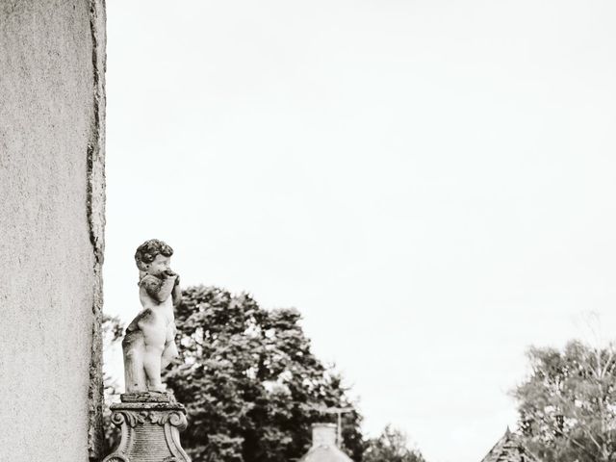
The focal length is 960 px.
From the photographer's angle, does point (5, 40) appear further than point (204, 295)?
No

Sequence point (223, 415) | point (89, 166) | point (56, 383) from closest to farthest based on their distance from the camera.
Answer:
1. point (56, 383)
2. point (89, 166)
3. point (223, 415)

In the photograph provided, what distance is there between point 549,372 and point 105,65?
29744mm

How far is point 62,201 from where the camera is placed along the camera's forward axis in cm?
648

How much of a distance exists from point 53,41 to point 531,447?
31.7 m

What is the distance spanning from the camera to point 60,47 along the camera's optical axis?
21.3ft

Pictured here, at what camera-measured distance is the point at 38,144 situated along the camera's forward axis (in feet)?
18.8

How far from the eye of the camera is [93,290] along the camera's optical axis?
7531 millimetres

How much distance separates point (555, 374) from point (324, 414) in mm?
8707

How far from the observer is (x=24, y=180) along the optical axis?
17.6ft

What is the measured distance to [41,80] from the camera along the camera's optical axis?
19.2 feet

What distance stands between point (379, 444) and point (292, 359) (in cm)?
3241

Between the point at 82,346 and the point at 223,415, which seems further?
the point at 223,415

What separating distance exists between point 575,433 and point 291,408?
33.4 ft

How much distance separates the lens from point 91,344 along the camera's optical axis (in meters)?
7.44

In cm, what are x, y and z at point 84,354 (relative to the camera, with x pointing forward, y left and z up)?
(716, 168, -93)

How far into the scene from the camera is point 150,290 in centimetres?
760

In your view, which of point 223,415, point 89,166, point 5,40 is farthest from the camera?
point 223,415

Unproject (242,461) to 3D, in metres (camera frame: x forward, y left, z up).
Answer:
(32.50, 2.24, -7.84)

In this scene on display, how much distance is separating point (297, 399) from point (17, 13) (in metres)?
31.7

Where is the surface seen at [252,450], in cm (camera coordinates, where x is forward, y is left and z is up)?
(3434, 199, -790)

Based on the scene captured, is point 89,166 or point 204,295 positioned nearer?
point 89,166

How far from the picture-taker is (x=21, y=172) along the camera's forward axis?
527cm
